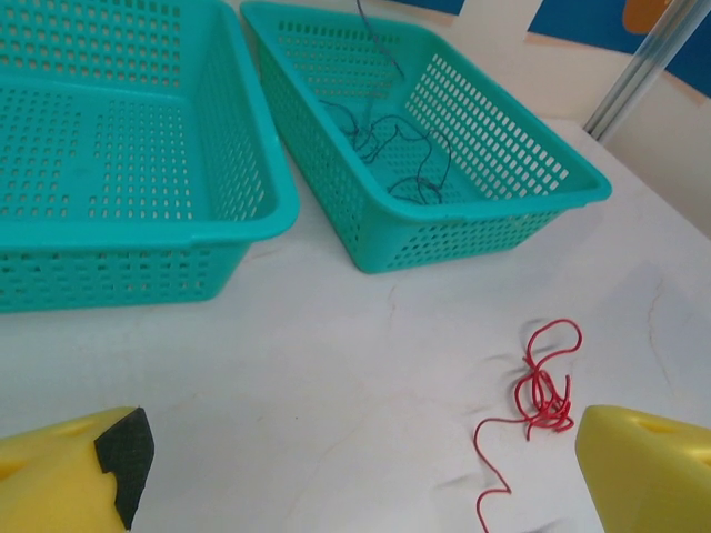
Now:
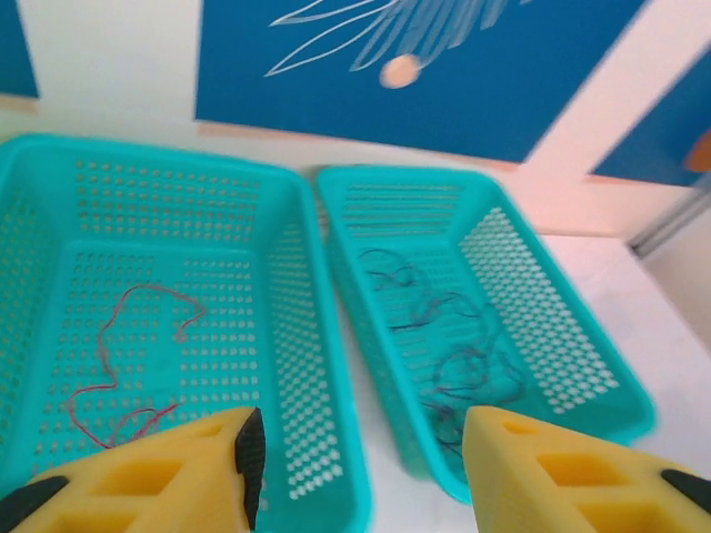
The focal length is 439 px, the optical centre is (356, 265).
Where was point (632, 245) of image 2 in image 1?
[588, 129]
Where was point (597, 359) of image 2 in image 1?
[549, 160]
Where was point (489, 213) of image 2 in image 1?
[431, 62]
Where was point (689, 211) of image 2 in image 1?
[636, 81]
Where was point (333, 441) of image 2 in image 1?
[258, 180]
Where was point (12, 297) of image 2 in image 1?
out of view
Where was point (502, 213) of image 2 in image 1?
[444, 61]
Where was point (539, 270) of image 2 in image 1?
[485, 102]
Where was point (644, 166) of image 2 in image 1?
[584, 23]
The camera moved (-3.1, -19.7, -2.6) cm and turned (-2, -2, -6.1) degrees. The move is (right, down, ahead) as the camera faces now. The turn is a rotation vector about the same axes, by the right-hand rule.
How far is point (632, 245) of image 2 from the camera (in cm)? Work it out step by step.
In image 1: (588, 129)
Lens distortion: small
With the camera's turn undone = (588, 129) rotated by (2, 2, 6.1) degrees = (625, 136)
Parallax in y = 136 - 245 = -109 px
Pixels from centre = 136 - 265 = -129 px
Depth = (focal length * move down - pixels from centre * move ahead) / parallax = (439 * (-19.7) - (-129) * (-2.6)) / (-109) = (-8648.3 - 335.4) / (-109) = -8983.7 / (-109) = 82.4 cm
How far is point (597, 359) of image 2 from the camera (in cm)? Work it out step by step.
In image 1: (549, 160)
Lens distortion: small
With the camera's turn undone = (549, 160) rotated by (2, 2, 6.1) degrees = (580, 164)
Parallax in y = 164 - 359 = -195 px
Pixels from centre = 164 - 265 = -101 px
Depth = (focal length * move down - pixels from centre * move ahead) / parallax = (439 * (-19.7) - (-101) * (-2.6)) / (-195) = (-8648.3 - 262.6) / (-195) = -8910.9 / (-195) = 45.7 cm
